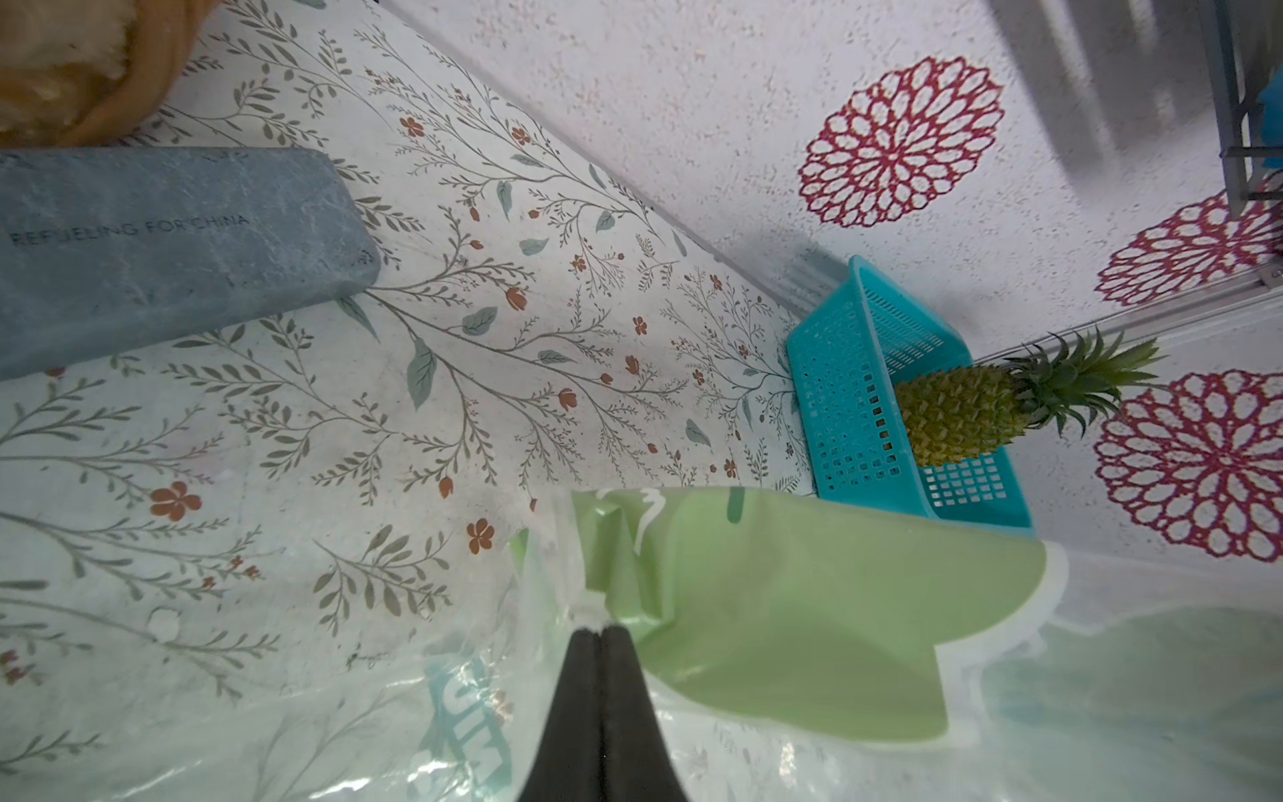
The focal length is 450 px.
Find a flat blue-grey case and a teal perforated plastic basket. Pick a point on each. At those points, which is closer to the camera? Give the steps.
Flat blue-grey case: pixel (158, 255), depth ≈ 17.6 cm
Teal perforated plastic basket: pixel (850, 409), depth ≈ 44.6 cm
Depths: 17.6 < 44.6
Answer: flat blue-grey case
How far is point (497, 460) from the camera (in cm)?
26.9
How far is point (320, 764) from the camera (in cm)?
18.2
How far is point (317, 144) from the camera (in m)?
0.265
